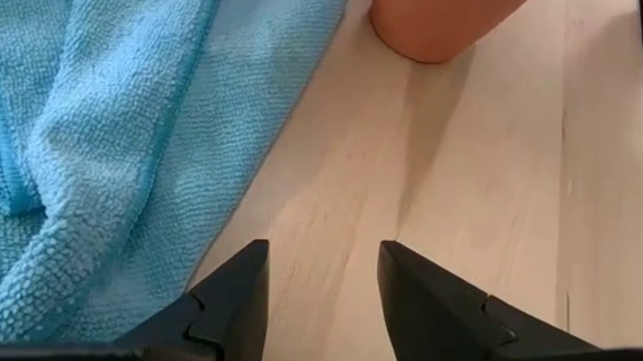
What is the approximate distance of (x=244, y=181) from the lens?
0.506 ft

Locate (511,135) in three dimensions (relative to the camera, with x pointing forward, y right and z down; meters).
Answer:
(0.212, 0.091, -0.022)

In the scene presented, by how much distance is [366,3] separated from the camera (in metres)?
0.224

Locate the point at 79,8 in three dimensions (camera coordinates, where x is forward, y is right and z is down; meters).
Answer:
(0.156, -0.092, -0.066)

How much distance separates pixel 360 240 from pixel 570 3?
21.3cm

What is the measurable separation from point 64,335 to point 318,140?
0.116m

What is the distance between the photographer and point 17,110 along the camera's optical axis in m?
0.140

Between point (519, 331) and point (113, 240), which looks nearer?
point (519, 331)

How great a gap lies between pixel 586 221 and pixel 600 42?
0.122 m

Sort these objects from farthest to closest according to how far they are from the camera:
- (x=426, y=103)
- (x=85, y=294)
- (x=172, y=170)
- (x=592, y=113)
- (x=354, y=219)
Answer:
(x=592, y=113) > (x=426, y=103) > (x=354, y=219) > (x=172, y=170) > (x=85, y=294)

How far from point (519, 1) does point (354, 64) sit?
0.235ft

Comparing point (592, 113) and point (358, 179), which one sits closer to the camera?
point (358, 179)

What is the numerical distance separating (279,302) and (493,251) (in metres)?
0.094

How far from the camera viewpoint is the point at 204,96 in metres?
0.155

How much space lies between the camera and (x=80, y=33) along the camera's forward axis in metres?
0.152

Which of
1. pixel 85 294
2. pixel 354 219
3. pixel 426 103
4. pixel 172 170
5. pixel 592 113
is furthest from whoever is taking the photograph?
pixel 592 113

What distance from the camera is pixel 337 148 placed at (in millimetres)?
183

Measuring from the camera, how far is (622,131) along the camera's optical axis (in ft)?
0.762

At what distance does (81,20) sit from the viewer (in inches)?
6.06

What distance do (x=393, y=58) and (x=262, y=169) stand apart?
3.61 inches

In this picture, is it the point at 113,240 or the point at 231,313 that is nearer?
the point at 231,313

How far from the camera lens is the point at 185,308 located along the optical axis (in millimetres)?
68

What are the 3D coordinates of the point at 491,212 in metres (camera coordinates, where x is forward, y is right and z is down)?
(0.190, 0.074, 0.014)
